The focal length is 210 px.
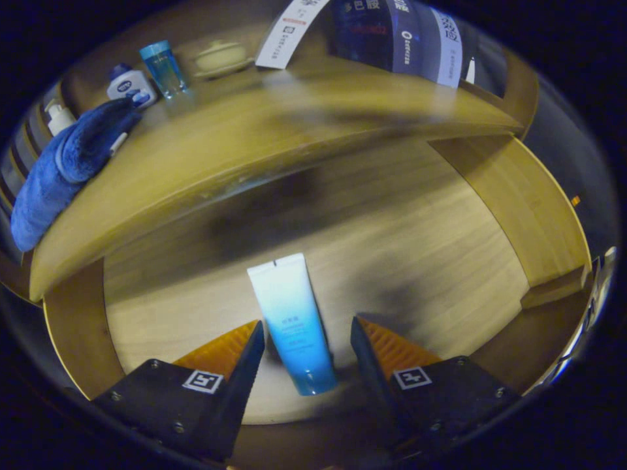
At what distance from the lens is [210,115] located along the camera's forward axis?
0.357 feet

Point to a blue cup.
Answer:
[164, 68]

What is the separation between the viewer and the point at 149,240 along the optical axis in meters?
0.19

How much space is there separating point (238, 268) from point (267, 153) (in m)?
0.13

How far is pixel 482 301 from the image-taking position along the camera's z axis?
0.15 metres

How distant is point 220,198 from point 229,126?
52mm

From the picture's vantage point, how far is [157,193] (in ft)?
0.25

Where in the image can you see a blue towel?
(66, 166)

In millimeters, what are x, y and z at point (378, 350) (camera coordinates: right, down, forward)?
(35, 69, 93)

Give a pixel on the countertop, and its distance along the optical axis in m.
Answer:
[251, 137], 0.087 m

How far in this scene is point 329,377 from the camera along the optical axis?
12.5cm

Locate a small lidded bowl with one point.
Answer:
(221, 57)

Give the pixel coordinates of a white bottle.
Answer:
(130, 83)

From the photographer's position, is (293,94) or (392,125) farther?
(293,94)

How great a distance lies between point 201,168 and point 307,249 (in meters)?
0.12

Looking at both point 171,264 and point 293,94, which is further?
point 171,264

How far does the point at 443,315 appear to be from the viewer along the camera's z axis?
5.88 inches

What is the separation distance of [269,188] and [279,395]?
0.22 metres

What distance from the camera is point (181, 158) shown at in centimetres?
8.6

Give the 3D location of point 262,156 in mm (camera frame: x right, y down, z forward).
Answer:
(-20, -36, 79)

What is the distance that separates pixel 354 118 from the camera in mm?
90

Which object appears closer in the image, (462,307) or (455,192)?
(462,307)
